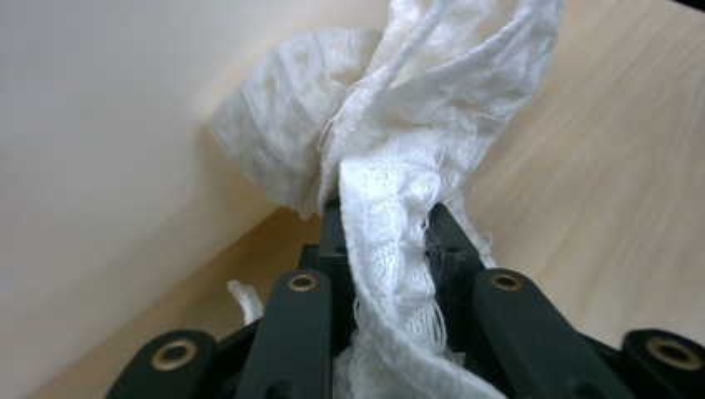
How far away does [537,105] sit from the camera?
0.215m

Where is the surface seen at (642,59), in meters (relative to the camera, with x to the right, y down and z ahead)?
(0.197, -0.096, 0.244)

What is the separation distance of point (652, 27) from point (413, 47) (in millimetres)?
284

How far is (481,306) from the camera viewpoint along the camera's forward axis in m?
0.068

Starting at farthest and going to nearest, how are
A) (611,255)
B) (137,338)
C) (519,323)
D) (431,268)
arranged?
(611,255)
(137,338)
(431,268)
(519,323)

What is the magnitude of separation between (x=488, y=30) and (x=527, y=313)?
6.7cm

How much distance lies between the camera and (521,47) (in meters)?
0.089

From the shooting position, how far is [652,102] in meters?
0.220

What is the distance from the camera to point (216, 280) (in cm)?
15.4

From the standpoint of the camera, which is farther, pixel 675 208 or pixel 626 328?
pixel 675 208

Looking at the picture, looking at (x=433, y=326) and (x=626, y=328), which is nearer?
(x=433, y=326)

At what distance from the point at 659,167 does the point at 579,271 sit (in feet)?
0.291

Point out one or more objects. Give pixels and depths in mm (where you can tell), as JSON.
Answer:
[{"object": "cloth", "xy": [391, 167], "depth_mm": 92}, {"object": "pale tub wall", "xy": [100, 167]}]

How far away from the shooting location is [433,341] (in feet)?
0.246

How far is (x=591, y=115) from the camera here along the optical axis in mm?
213

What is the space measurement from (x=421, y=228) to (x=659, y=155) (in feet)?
0.619

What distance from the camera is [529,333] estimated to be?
0.191 feet

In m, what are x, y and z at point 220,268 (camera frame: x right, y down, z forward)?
(-0.058, 0.030, 0.157)
